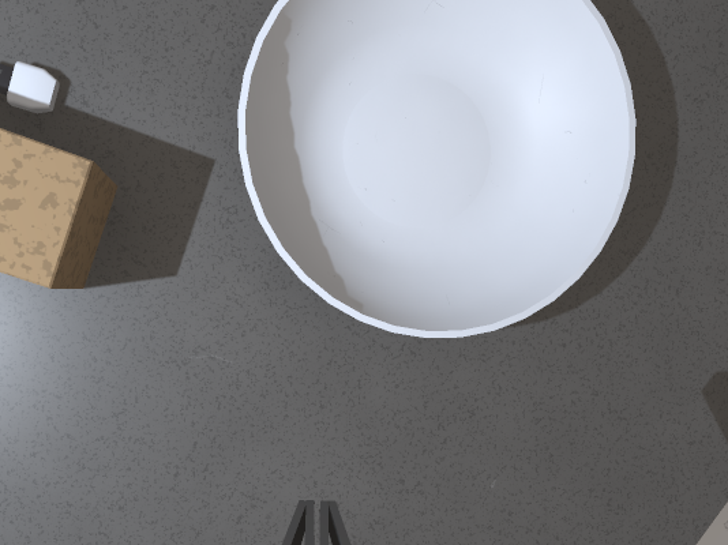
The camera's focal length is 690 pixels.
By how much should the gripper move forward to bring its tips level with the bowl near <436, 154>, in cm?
approximately 22.6 cm

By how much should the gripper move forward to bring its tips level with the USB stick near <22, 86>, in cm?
approximately 21.2 cm

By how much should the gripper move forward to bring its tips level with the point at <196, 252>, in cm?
approximately 18.6 cm

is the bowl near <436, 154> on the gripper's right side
yes

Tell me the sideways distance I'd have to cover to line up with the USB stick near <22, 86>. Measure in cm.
left by 13.0 cm

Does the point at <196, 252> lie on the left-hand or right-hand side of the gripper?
left

